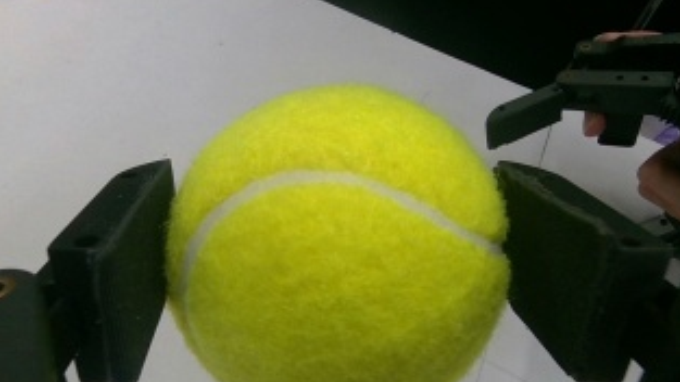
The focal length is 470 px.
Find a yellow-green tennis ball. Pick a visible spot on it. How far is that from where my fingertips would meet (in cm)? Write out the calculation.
Where the fingertips would meet: at (322, 214), depth ≈ 10.8 cm
Yellow-green tennis ball: at (337, 270), depth ≈ 8.1 cm
Forward = object depth - fingertip depth = 8.1 - 10.8 = -2.7 cm
Right of the fingertips ≈ 0.1 cm
Down from the fingertips ≈ 1.1 cm
Total distance = √(forward² + right² + down²) = √((-2.7)² + 0.1² + 1.1²) = 2.9 cm
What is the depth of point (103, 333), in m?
0.079
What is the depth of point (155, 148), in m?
0.277
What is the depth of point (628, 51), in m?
0.244
